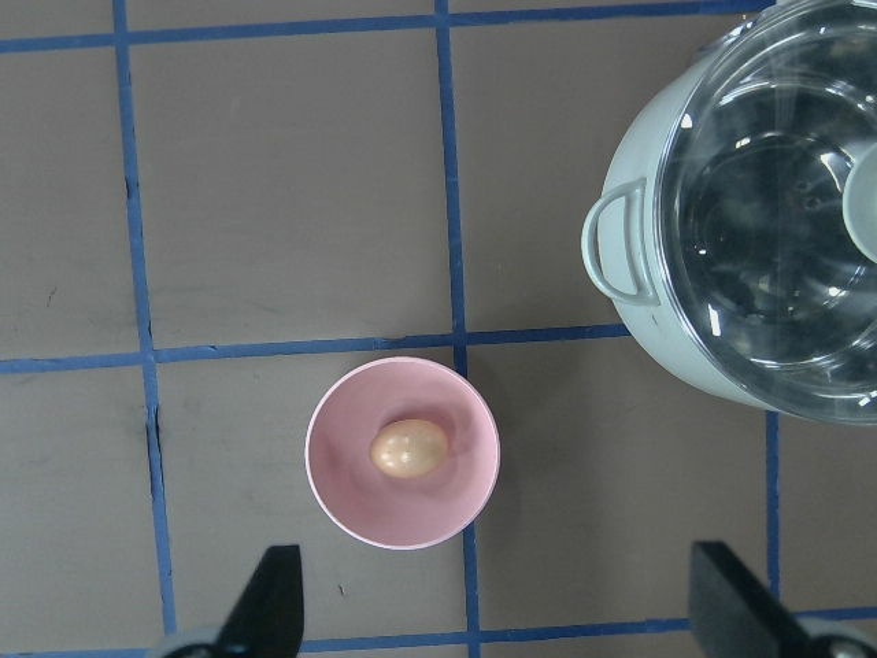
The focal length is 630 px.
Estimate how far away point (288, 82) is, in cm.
47.2
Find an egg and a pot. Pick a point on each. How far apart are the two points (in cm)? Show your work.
Egg: pixel (411, 450), depth ≈ 47.1 cm
Pot: pixel (637, 317), depth ≈ 41.0 cm
Offset in the image plane ≈ 17.8 cm
Depth offset = 47.1 - 41.0 = 6.1 cm
Distance = √(offset in the image plane² + depth offset²) = √(17.8² + 6.1²) = 18.8 cm
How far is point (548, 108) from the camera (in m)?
0.474
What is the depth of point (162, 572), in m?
0.496
